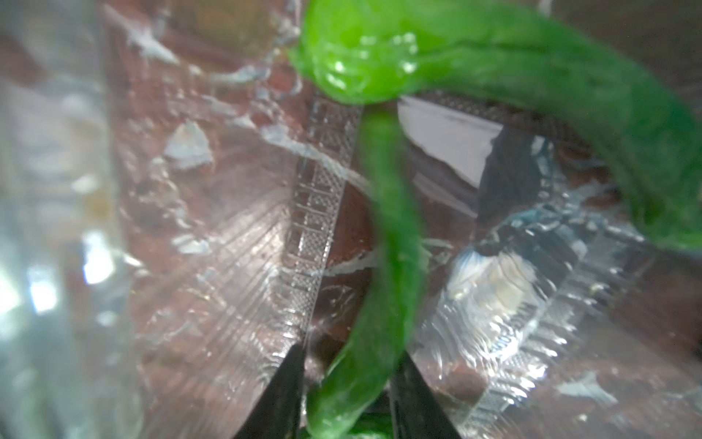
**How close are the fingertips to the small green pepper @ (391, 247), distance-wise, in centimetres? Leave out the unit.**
4.7

